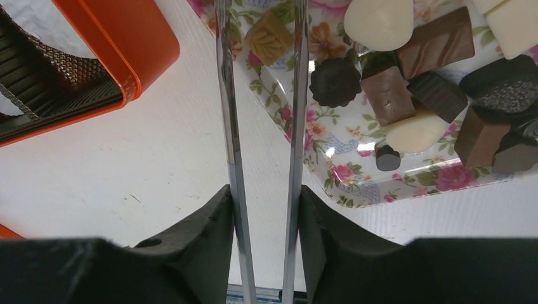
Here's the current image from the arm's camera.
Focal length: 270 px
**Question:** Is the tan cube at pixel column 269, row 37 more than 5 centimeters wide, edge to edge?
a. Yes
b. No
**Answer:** b.

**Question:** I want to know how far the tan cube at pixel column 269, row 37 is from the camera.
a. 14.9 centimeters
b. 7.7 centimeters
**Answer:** a.

